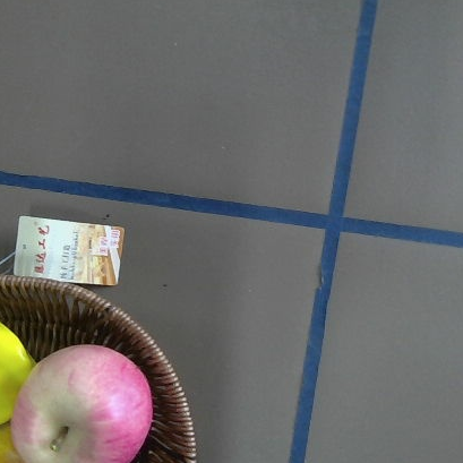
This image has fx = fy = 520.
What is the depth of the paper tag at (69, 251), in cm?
35.5
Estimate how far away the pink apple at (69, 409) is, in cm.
30.1
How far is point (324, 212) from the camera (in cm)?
36.0
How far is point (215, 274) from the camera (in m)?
0.369
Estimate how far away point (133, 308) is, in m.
0.375
